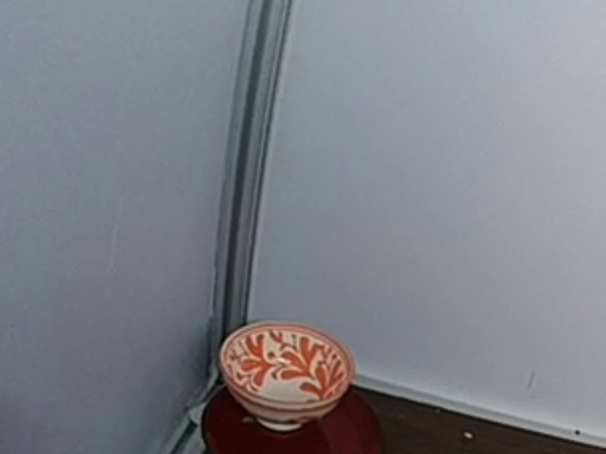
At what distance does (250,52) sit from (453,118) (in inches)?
7.30

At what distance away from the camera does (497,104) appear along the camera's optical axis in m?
0.56

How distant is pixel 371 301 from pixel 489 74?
0.804ft

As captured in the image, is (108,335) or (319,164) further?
(319,164)

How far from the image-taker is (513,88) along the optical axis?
1.802 feet

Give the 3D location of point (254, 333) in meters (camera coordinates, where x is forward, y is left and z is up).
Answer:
(0.600, 0.045, -0.094)

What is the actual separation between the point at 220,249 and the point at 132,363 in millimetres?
173

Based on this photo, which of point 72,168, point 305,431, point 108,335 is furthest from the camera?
point 305,431

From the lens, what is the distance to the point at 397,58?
0.57 meters

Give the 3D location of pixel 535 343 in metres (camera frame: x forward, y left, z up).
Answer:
(0.613, -0.224, -0.111)

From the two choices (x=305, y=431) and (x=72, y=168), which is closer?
(x=72, y=168)

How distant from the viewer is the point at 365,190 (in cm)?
61.6

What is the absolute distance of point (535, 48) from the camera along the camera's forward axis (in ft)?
1.75

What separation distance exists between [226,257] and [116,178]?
23.9 cm

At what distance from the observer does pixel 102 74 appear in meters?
0.38

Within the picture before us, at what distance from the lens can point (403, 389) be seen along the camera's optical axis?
0.66 metres

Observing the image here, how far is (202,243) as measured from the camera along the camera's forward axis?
604mm

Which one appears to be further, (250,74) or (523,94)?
(250,74)

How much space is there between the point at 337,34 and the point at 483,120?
0.486 ft

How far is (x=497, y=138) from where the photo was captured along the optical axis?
0.57 m

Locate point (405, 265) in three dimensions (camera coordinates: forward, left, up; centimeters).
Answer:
(62.8, -9.7, -3.7)

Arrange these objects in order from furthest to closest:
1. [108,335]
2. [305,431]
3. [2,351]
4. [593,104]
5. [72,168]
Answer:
[305,431]
[593,104]
[108,335]
[72,168]
[2,351]

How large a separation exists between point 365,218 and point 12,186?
0.37m
